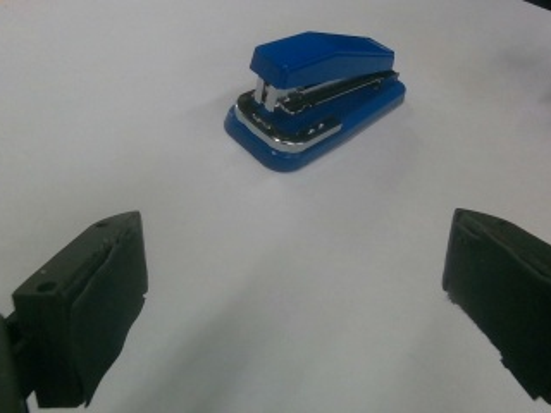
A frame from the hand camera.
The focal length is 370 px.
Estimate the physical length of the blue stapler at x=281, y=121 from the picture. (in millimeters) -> 109 mm.
